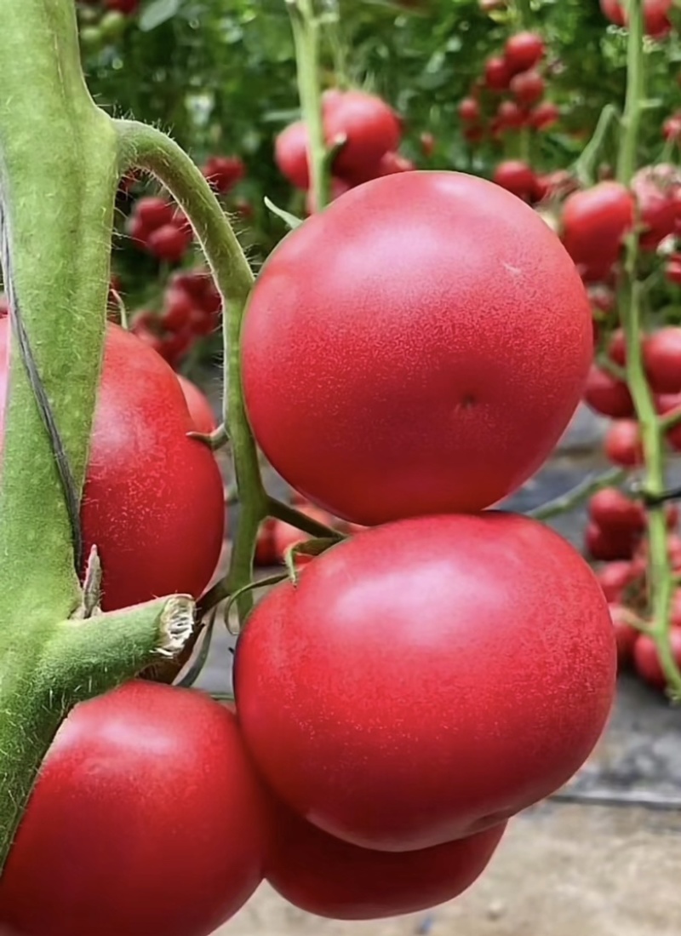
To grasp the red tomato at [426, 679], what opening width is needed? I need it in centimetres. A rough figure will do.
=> 8 cm
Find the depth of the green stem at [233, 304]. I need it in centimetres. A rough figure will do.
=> 43 cm
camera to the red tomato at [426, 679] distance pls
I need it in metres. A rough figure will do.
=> 0.39 m
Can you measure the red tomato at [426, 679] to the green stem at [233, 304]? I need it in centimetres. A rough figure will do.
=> 10 cm
